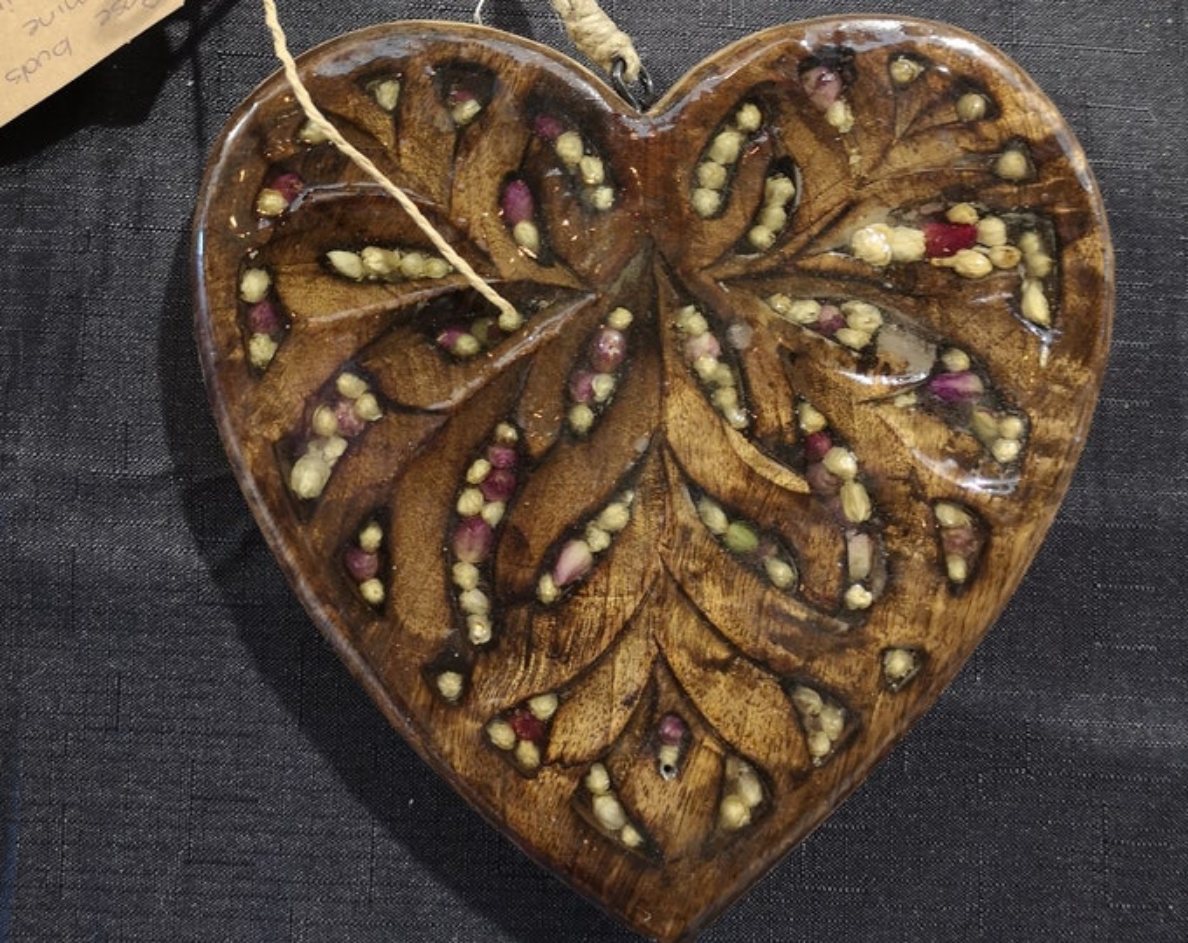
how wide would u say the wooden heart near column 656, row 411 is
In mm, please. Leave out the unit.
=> 153
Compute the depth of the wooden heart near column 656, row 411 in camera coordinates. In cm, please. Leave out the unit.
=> 35.2
